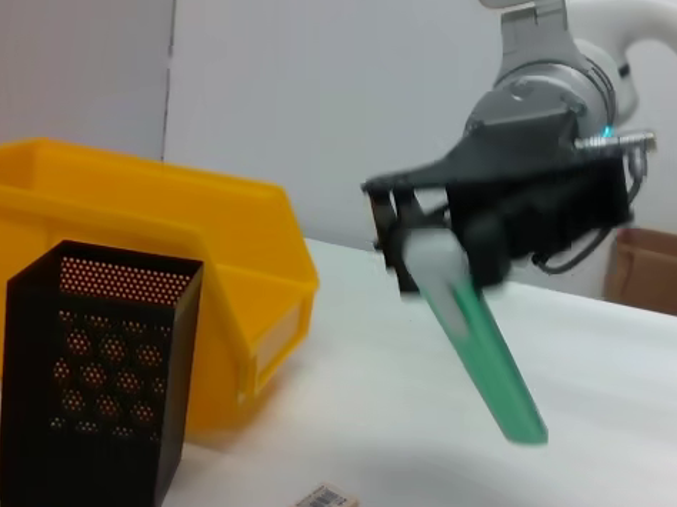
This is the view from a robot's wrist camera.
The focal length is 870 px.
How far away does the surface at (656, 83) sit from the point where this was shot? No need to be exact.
Close to 2.01 m.
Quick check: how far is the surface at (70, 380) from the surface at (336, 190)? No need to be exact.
Estimated: 0.59 m.
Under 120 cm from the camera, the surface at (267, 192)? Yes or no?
Yes.
